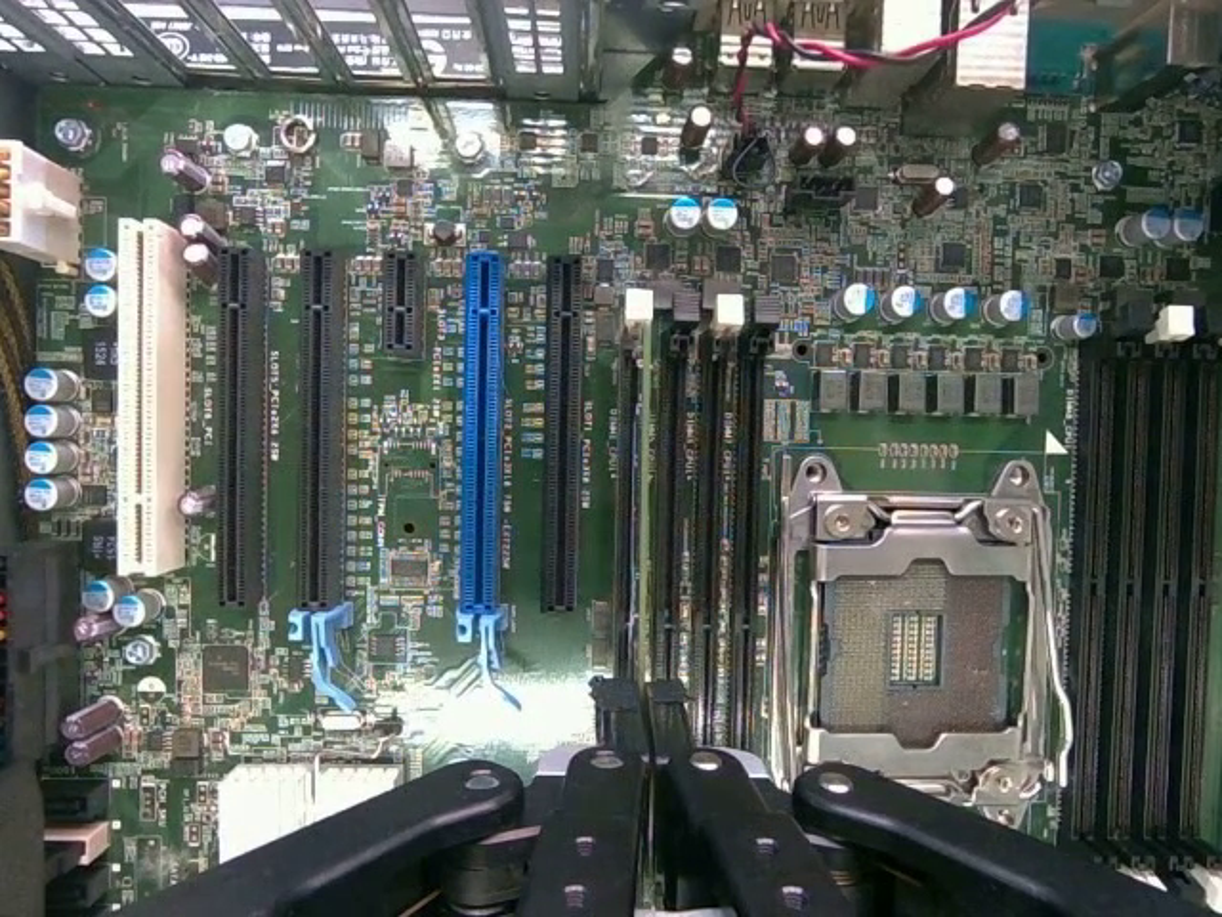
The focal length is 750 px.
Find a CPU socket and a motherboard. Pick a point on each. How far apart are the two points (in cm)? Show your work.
CPU socket: at (917, 640), depth ≈ 20.2 cm
Motherboard: at (401, 518), depth ≈ 19.8 cm
Offset in the image plane ≈ 14.2 cm
Depth offset = 20.2 - 19.8 = 0.4 cm
Straight-line distance = sqrt(offset in the image plane^2 + depth offset^2) = sqrt(14.2^2 + 0.4^2) = 14.2 cm
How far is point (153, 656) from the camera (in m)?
0.196
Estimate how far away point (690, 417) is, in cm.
19.9
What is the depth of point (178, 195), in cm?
19.2
